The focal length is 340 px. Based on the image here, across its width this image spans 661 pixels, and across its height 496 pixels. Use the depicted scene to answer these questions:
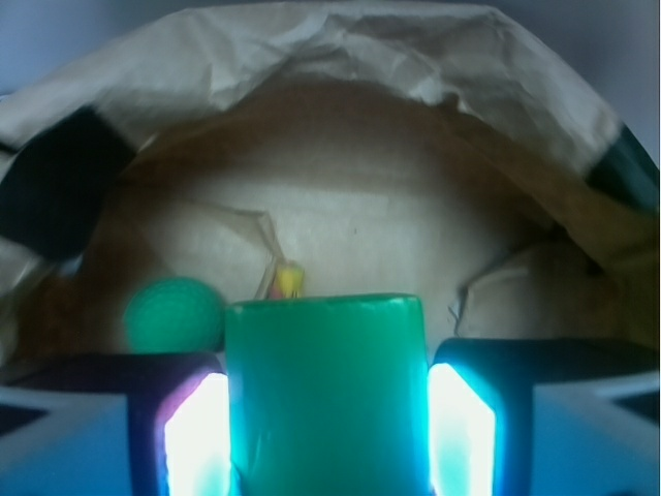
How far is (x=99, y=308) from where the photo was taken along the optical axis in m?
0.167

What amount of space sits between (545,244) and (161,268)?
20.7cm

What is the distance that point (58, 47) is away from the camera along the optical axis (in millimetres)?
157

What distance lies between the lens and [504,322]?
18.3 cm

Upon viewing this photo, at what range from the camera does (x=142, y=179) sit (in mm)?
169

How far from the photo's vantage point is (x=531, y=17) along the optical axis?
174 mm

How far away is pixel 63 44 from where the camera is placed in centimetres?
15.7

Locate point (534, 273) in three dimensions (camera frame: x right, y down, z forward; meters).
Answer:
(0.122, 0.011, 0.183)

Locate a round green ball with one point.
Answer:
(174, 315)

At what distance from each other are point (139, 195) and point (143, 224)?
0.049ft

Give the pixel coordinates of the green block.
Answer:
(325, 393)

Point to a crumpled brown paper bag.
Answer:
(351,62)

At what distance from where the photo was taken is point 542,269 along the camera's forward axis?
18.2 centimetres

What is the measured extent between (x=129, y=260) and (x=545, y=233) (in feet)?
0.735

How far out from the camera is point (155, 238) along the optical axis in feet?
0.558

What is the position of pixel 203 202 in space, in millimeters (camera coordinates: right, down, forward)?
(-56, -26, 174)
